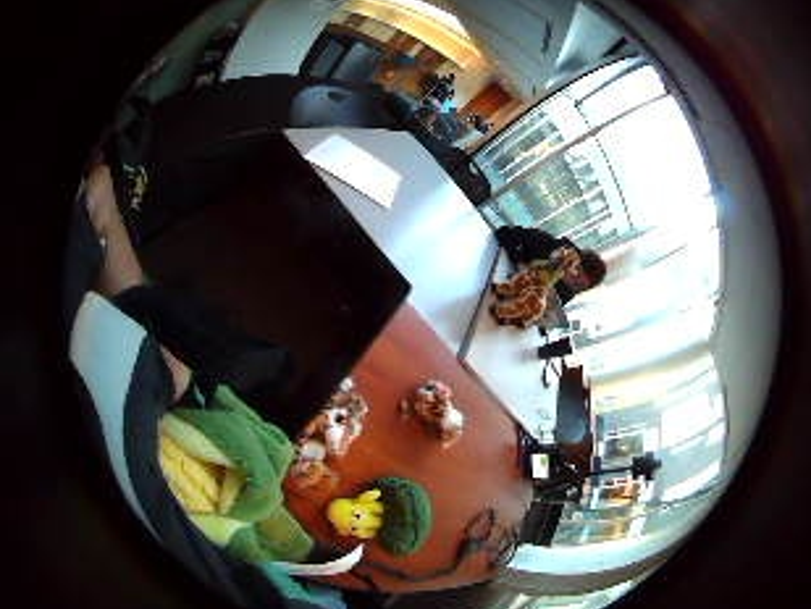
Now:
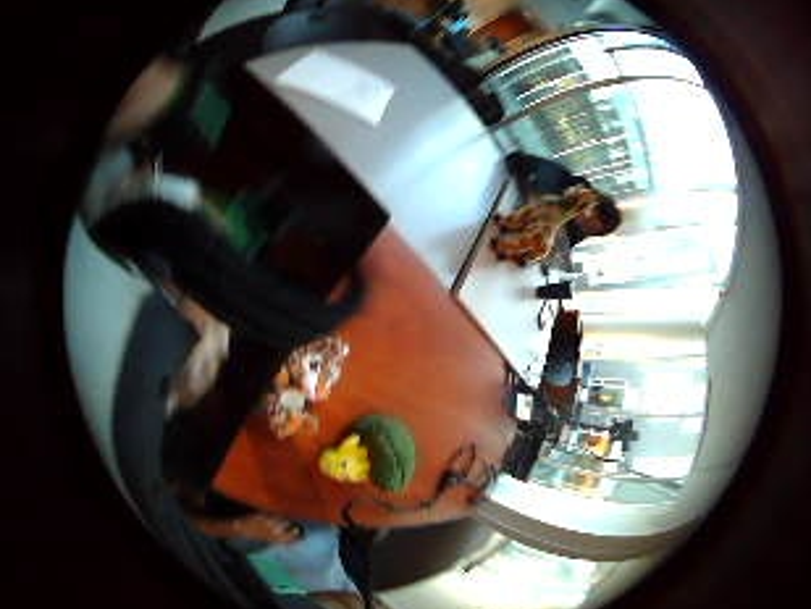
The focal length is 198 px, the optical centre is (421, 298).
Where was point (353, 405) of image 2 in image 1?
[373, 466]
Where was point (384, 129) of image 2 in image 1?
[395, 211]
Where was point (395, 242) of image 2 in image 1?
[407, 315]
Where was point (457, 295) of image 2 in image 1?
[465, 361]
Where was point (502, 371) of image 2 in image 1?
[514, 433]
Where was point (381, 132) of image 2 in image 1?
[394, 213]
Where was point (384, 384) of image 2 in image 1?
[401, 449]
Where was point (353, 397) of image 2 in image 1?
[373, 459]
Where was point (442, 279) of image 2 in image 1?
[449, 348]
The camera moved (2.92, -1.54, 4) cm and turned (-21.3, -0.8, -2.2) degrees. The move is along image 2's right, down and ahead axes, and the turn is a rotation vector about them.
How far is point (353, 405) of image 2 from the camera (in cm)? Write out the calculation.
Match in image 1: (373, 466)
Lens distortion: too large to triangulate
Depth by eye ≈ 31.1 cm
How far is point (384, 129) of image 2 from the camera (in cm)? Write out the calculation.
Match in image 1: (395, 211)
Lens distortion: too large to triangulate
Depth by eye ≈ 35.0 cm
